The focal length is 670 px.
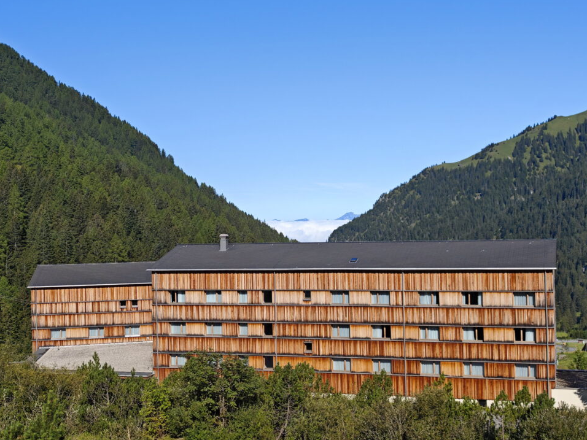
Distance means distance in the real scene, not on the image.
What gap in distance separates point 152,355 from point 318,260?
67.8 ft

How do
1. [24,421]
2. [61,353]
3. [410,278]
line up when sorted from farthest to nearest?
1. [61,353]
2. [410,278]
3. [24,421]

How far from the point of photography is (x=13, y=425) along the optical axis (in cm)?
2709

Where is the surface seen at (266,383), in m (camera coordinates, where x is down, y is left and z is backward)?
(11.93, 1.94, -48.85)

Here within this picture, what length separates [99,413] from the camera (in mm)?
45927

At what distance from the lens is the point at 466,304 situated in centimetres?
5864

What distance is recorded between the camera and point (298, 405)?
45401 mm

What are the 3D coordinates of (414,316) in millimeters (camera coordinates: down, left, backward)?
(8663, -10817, -59794)

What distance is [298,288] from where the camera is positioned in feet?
206

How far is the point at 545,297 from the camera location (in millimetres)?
56223

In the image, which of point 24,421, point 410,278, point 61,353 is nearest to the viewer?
point 24,421

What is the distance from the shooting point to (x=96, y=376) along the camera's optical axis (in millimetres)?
47990

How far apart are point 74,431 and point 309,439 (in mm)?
15949

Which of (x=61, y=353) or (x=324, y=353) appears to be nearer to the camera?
(x=324, y=353)

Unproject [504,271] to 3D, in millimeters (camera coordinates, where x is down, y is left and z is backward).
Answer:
(4408, -17987, -57114)

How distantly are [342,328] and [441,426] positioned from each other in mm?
25133

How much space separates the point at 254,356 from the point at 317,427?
2563 centimetres

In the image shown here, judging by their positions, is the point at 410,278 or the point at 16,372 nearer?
the point at 16,372

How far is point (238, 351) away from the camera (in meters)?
63.9

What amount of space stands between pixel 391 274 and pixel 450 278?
17.2 ft

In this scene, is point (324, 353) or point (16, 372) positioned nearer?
point (16, 372)

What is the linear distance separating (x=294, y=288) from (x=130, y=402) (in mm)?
20430

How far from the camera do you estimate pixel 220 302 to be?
2559 inches
